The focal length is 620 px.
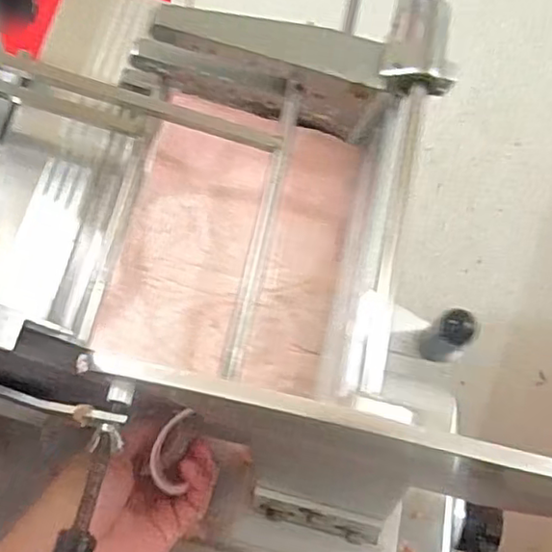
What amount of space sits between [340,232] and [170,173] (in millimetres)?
144

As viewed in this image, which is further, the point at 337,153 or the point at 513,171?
the point at 513,171

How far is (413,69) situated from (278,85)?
10.4cm

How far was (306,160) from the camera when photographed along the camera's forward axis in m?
0.505

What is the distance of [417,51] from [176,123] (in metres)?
0.196

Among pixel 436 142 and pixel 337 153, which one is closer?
pixel 337 153

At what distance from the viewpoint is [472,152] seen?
813 millimetres

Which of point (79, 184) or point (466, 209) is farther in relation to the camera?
point (466, 209)

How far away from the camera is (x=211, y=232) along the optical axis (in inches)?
18.83

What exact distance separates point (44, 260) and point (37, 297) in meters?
0.030

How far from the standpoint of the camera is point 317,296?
0.479 m

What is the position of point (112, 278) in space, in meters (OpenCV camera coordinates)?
(-0.122, 0.002, 0.457)

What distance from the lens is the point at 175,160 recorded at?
50.2 centimetres

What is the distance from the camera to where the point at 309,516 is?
1.559 feet

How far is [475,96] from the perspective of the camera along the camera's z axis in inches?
30.82

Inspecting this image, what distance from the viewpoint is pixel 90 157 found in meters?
0.513

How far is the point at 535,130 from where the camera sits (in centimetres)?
77.9

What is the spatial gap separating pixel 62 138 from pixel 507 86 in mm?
536

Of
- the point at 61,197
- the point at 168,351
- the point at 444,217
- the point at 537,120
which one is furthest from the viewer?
the point at 444,217

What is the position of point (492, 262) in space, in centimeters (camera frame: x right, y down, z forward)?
(29.2, -1.8, 85.9)

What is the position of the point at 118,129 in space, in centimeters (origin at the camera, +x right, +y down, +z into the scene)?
(-13.5, -12.5, 52.3)

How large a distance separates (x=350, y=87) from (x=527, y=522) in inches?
38.34

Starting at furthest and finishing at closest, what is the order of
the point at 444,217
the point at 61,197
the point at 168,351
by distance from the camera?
the point at 444,217 → the point at 61,197 → the point at 168,351
